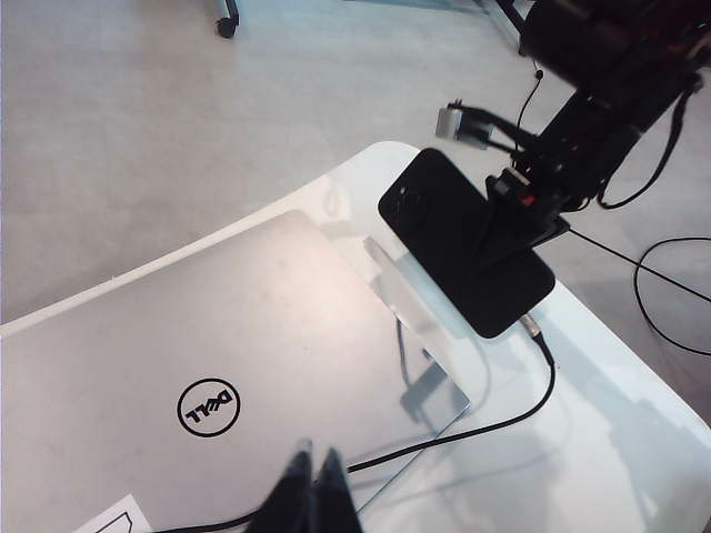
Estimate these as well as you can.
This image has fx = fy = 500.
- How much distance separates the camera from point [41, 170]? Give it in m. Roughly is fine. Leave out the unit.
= 1.2
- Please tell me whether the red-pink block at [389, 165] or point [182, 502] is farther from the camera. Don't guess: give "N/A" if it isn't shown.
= N/A
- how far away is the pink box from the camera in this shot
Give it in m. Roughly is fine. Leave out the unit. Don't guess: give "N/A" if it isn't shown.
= N/A
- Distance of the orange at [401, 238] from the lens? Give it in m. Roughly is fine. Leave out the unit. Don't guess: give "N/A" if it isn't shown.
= N/A
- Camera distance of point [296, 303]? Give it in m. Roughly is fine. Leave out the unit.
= 0.4
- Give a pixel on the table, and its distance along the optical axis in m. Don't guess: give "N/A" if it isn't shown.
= [599, 445], 0.4 m
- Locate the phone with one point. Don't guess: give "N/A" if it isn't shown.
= [432, 217]
